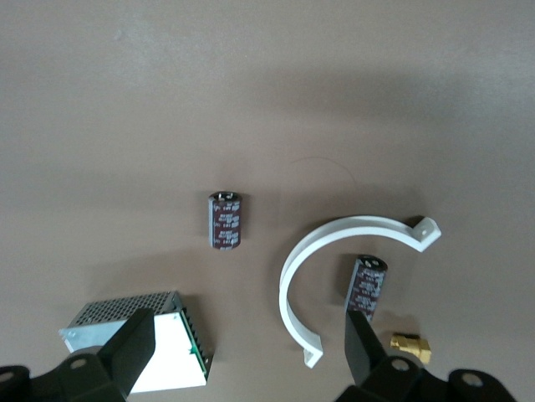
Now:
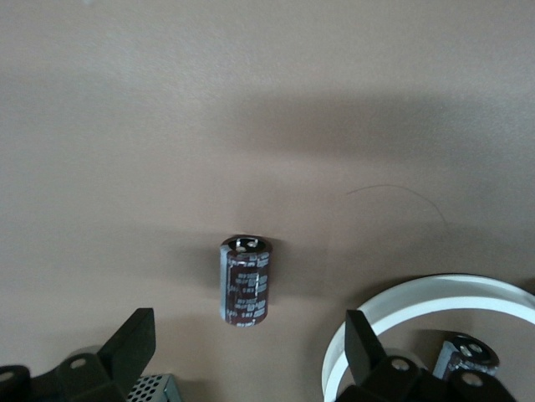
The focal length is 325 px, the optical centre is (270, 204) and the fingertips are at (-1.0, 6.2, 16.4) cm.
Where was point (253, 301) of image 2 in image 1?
[230, 232]
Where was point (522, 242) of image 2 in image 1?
[404, 194]
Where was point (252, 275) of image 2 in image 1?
[229, 215]
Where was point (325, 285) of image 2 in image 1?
[279, 223]
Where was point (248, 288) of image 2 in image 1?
[227, 224]
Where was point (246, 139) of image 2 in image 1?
[228, 117]
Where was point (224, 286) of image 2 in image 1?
[211, 223]
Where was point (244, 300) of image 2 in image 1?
[224, 232]
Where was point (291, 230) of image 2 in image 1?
[255, 188]
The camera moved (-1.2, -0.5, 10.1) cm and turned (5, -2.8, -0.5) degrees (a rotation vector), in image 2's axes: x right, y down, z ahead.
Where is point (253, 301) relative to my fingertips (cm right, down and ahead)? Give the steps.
Match in image 1: (230, 232)
Lens distortion: small
Without the rotation = (230, 232) rotated by (-5, 2.8, 0.5) degrees = (245, 260)
Disparity in y = 260 - 301 = -41 px
Pixels from centre = 260 - 204 = 56 px
Depth = (focal length * move down - pixels from centre * move ahead) / disparity = (325 * (-0.5) - 56 * 10.1) / (-41) = (-162.5 - 565.6) / (-41) = -728.1 / (-41) = 17.8 cm
Right of the camera = (x - centre x) * depth / focal length = (253 - 270) * 17.8 / 325 = -0.9 cm
Down from the camera = (y - centre y) * depth / focal length = (301 - 204) * 17.8 / 325 = 5.3 cm
Offset = (right, down, depth) - fingertips = (-0.9, 5.3, 17.8) - (-1.0, 6.2, 16.4) = (0.1, -0.9, 1.4) cm
Between the fingers? maybe
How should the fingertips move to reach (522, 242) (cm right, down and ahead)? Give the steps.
Match in image 1: (404, 194)
Lens distortion: small
Without the rotation = (404, 194) rotated by (-5, 2.8, 0.5) degrees = (423, 224)
Disparity in x = 423 - 522 = -99 px
Pixels from centre = 423 - 270 = 153 px
Depth = (focal length * move right - pixels from centre * move ahead) / disparity = (325 * (-1.2) - 153 * 10.1) / (-99) = (-390 - 1545.3) / (-99) = -1935.3 / (-99) = 19.5 cm
Right of the camera: about 15.3 cm
Down from the camera: about 2.3 cm
Offset = (right, down, depth) - fingertips = (15.3, 2.3, 19.5) - (-1.0, 6.2, 16.4) = (16.3, -3.9, 3.1) cm
Between the fingers? no
